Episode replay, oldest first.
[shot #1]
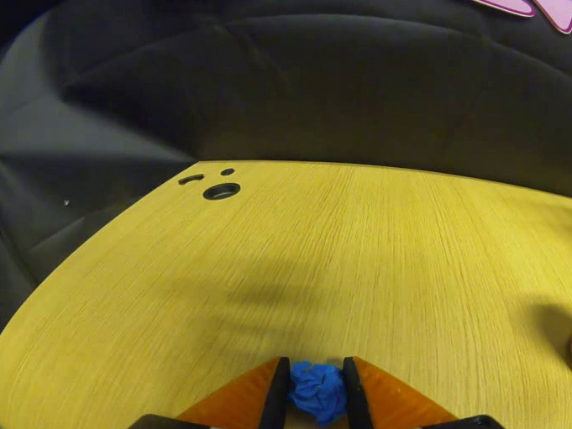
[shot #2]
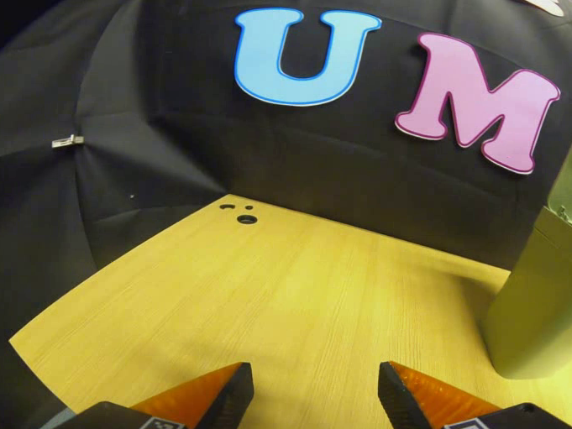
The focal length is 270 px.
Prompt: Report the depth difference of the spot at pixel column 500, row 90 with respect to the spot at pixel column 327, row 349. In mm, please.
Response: 52mm

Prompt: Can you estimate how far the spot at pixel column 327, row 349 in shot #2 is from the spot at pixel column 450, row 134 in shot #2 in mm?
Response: 551mm

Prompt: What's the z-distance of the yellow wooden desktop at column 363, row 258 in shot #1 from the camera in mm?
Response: 218mm

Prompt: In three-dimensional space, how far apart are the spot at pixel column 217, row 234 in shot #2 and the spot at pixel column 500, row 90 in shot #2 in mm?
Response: 760mm

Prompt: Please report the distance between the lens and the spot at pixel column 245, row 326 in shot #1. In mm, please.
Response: 165mm

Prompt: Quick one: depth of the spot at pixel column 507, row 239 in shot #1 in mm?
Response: 223mm

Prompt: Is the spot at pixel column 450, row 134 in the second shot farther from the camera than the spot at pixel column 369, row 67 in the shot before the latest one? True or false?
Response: true

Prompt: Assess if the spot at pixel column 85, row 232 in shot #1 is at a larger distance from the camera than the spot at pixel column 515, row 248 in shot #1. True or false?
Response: true

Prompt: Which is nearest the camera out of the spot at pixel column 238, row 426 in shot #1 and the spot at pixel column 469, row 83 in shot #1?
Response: the spot at pixel column 238, row 426 in shot #1

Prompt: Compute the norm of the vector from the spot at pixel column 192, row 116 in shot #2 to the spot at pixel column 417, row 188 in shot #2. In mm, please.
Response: 627mm

